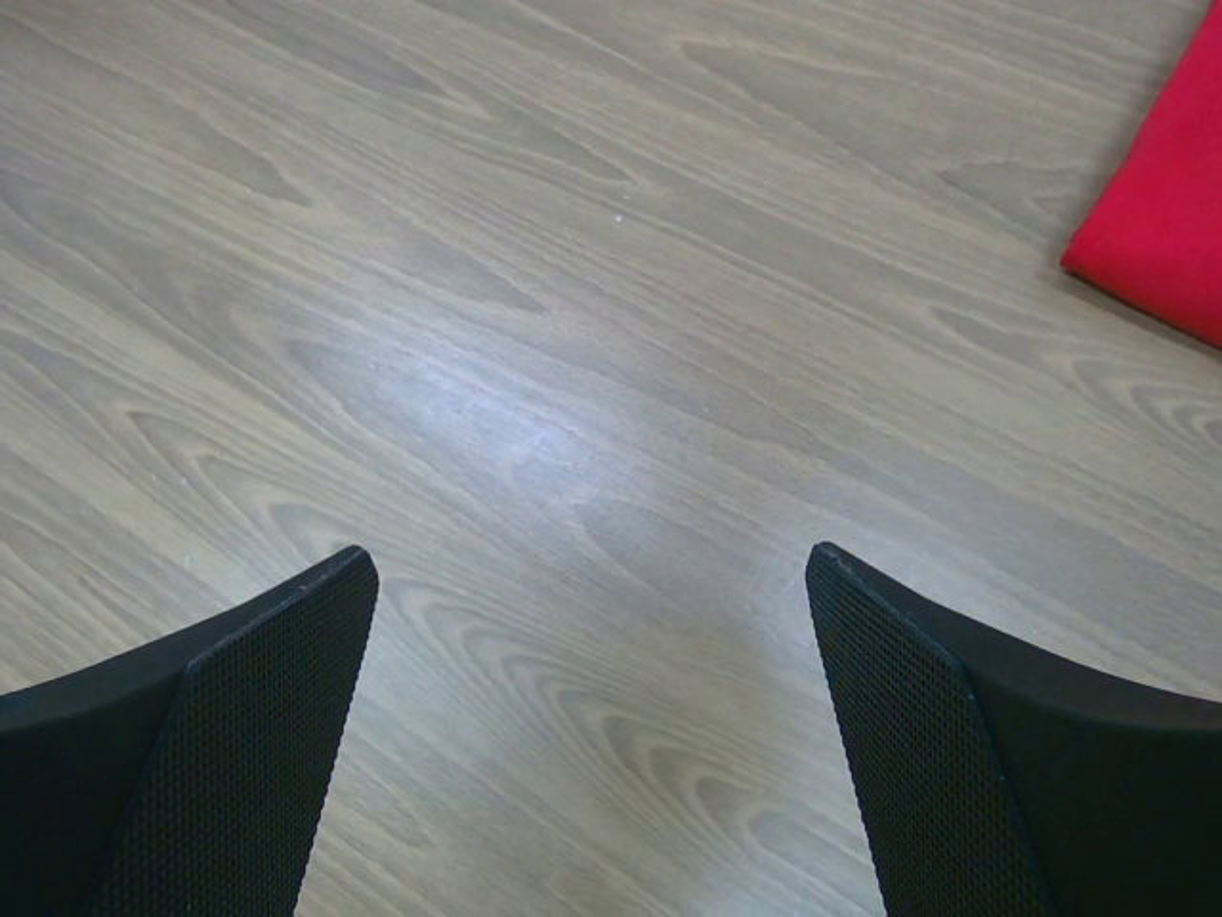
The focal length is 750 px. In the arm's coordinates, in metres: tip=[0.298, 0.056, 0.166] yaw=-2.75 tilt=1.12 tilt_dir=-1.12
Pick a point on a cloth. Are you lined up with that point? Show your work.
Cloth: at (1148, 243)
Going straight down, the gripper lands at: (654, 606)
Error right in the picture: about 0.187 m
Error up in the picture: about 0.124 m
Picture right, in the arm's axes = (cos(yaw), sin(yaw)) = (cos(-2.75), sin(-2.75)) = (-0.924, -0.382)
Picture up, in the arm's axes = (-sin(yaw), cos(yaw)) = (0.382, -0.924)
Move = error right * picture right + error up * picture up = 0.187 * (-0.924, -0.382) + 0.124 * (0.382, -0.924) = (-0.125, -0.186) m
New position = tip + move = (0.298, 0.056) + (-0.125, -0.186) = (0.173, -0.130) m
Length of the move = sqrt((-0.125)^2 + (-0.186)^2) = 0.224 m
Lined up (within 0.02 m)? 0.224 >= 0.02, so no
